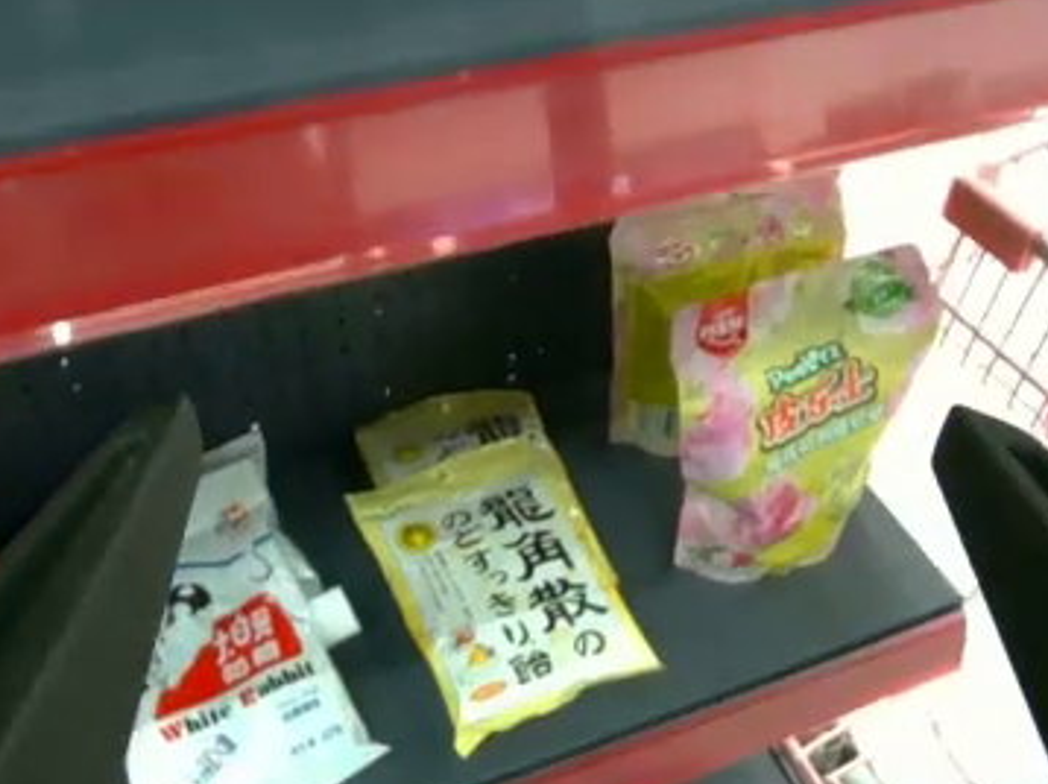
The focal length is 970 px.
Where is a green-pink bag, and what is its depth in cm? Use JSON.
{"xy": [797, 419], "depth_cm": 54.4}
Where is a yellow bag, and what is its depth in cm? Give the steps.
Pixel: (519, 580)
Edge pixels: (408, 625), (594, 540)
Size in the image = sqrt((594 - 408)^2 + (625 - 540)^2) = 205 px
Real size ≈ 12.9 cm
Depth = focal length * real size / size in the image = 970 * 12.9 / 205 = 61.0 cm
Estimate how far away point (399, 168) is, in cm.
22.0
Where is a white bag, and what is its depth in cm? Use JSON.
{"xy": [241, 683], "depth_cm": 52.5}
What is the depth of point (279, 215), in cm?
21.5
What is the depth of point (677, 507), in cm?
65.8
